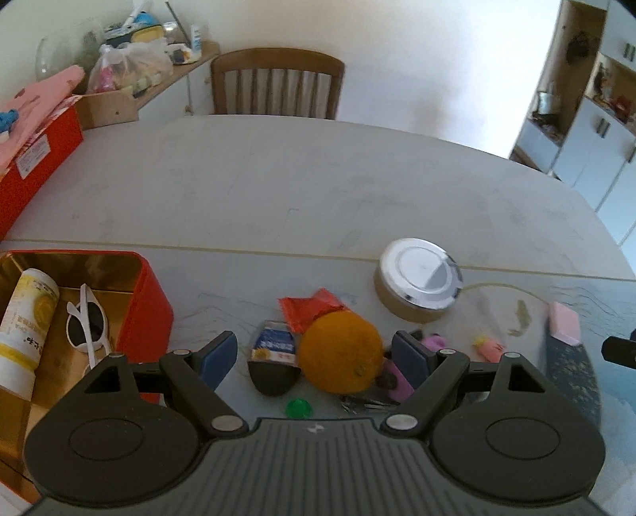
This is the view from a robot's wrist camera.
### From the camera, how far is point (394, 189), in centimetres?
Looking through the camera, point (394, 189) is about 35.2cm away.

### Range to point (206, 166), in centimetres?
Point (206, 166) appears at a camera distance of 35.3cm.

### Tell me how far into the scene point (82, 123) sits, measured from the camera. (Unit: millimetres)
Point (82, 123) has a depth from the camera of 427mm.

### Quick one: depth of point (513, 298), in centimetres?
The depth of point (513, 298) is 25.9cm.

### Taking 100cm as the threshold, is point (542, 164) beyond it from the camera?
Yep

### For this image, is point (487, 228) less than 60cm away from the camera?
Yep

